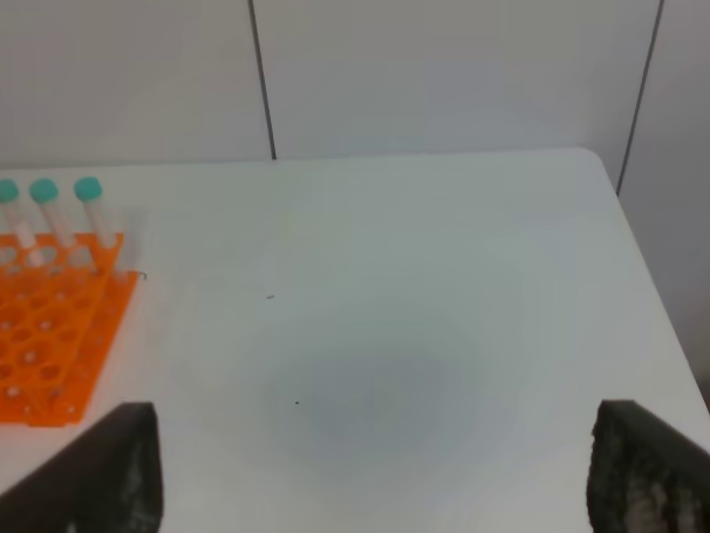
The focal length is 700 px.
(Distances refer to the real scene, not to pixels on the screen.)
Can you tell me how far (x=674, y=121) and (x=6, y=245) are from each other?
68.0 cm

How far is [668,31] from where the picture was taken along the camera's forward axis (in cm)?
70.5

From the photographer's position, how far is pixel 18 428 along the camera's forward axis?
0.555 meters

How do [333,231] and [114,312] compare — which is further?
[333,231]

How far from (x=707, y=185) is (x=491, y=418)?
466 millimetres

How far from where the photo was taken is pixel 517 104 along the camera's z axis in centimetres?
76.9

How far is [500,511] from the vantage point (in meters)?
0.485

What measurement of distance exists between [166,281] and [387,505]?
0.311m

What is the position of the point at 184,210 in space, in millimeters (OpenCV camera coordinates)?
(-183, -60, 756)

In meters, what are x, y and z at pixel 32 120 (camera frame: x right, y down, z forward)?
(-0.359, -0.163, 0.791)

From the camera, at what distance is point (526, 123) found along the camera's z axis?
0.784 m

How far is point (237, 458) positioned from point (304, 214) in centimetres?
29.4

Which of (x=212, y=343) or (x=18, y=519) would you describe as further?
(x=212, y=343)

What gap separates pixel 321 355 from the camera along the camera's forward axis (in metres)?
0.595

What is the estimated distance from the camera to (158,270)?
2.254 ft

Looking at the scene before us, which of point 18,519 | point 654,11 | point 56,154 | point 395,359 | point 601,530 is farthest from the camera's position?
point 56,154

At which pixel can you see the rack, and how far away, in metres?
(35, 339), 0.545 metres

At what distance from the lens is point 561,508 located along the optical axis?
48.5 centimetres
